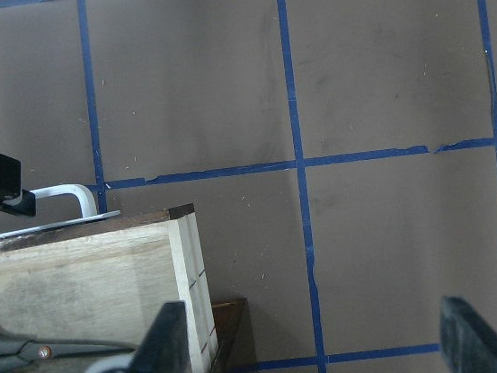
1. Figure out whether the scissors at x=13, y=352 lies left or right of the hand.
left
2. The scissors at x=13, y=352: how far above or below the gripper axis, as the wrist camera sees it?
13.9 cm down
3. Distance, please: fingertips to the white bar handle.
about 35.9 cm
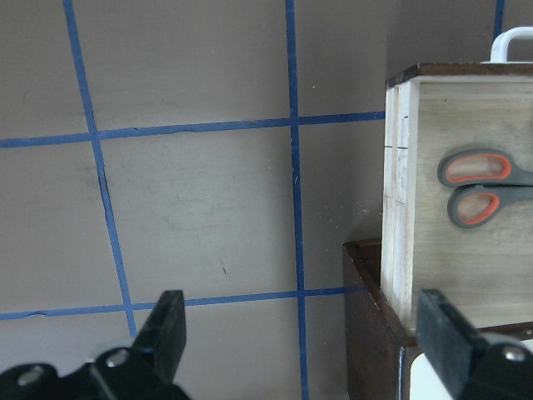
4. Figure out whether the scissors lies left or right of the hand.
right
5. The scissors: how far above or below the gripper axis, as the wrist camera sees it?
0.8 cm up
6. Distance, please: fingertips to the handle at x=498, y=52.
about 29.2 cm
